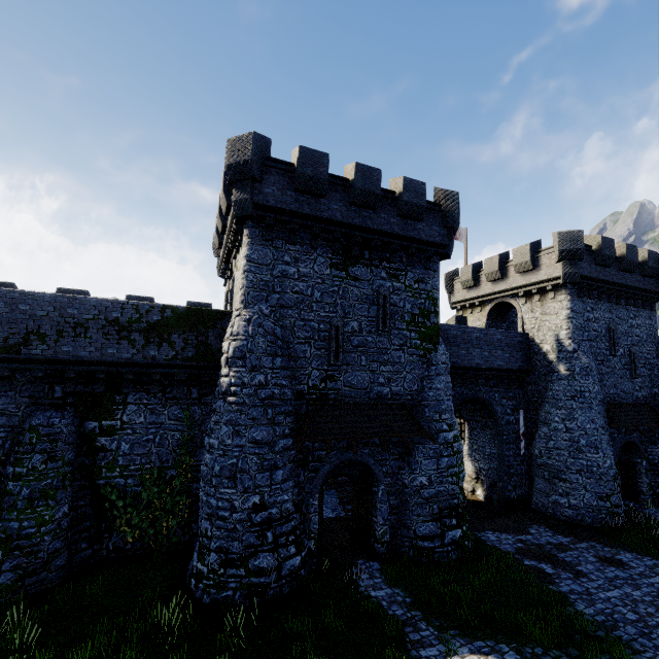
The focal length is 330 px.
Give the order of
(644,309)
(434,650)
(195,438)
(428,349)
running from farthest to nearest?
(644,309), (428,349), (195,438), (434,650)

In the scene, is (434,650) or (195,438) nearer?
(434,650)

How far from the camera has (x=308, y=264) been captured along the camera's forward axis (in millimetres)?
14234

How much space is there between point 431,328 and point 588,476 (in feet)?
42.2

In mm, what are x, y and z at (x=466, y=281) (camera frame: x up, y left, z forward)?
(3998, -11479, 27516)

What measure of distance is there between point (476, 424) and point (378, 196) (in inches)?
686

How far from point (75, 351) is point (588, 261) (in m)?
28.1

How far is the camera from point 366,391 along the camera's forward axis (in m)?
14.6

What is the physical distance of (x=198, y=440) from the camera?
14.7m

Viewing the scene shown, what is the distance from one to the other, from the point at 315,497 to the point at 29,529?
9691mm

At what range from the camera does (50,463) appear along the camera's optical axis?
11859mm

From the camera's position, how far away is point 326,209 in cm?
1429

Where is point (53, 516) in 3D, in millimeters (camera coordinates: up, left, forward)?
(-6523, 9649, 11500)

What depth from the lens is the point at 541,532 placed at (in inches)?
670

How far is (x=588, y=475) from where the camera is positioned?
18625 mm

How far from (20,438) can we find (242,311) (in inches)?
362

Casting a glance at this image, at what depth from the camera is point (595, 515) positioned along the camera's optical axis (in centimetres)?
1814

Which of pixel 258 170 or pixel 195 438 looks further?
pixel 195 438

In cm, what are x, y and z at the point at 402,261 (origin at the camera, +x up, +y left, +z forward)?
(334, -355, 1609)

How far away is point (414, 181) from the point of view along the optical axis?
15.6m

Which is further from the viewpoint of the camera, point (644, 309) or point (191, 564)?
point (644, 309)

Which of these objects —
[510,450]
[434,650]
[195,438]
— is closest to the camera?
[434,650]

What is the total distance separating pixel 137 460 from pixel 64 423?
121 inches
